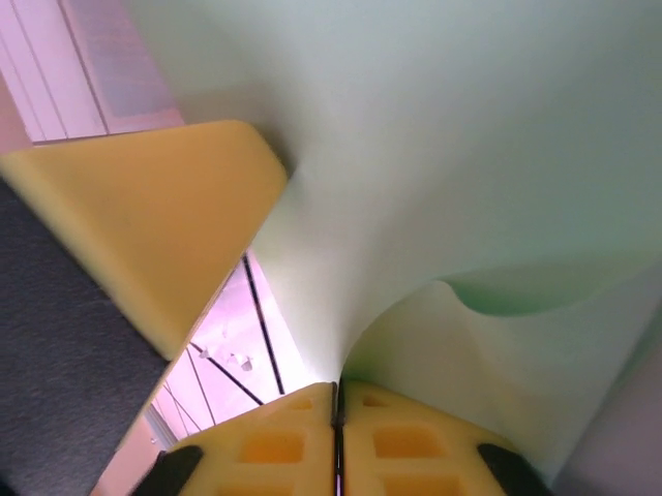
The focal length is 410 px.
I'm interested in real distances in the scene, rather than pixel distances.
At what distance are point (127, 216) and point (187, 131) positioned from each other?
0.018 m

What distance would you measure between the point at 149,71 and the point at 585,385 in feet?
0.415

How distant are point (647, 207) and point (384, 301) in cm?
4.4

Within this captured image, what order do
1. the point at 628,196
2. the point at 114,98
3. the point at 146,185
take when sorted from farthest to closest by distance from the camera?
the point at 114,98 → the point at 146,185 → the point at 628,196

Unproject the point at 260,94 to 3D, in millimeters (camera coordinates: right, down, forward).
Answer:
(-14, -31, 80)

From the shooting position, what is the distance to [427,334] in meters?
0.069

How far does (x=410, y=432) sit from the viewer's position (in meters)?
0.070

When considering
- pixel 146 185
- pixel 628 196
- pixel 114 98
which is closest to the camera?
pixel 628 196

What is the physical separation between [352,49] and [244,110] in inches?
1.37

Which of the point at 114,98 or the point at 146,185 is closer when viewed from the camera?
the point at 146,185

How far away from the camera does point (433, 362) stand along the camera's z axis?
71 millimetres

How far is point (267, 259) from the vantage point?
0.104m

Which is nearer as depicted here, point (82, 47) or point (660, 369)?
point (660, 369)

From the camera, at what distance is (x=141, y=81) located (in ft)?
0.406

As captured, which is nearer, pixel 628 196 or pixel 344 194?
pixel 628 196

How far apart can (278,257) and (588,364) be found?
0.222 ft

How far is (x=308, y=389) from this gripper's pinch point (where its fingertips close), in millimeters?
12

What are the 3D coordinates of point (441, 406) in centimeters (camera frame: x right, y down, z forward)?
(2.0, 2.8, 7.4)

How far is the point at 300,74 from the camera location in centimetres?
6.9

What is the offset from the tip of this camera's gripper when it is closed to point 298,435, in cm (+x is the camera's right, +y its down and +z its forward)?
(-0.8, -0.3, -2.4)

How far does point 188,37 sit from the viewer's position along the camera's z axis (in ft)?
0.300

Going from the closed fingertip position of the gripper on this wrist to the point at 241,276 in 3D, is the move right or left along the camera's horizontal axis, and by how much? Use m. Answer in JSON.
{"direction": "left", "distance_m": 0.029}

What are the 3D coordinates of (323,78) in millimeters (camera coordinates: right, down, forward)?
(-1, -28, 65)

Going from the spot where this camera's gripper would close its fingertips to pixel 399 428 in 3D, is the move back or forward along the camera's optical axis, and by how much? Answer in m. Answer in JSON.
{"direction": "back", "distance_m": 0.023}

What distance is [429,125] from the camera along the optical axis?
5.3cm

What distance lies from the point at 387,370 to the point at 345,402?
1.1 centimetres

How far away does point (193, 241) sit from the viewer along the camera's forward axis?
63mm
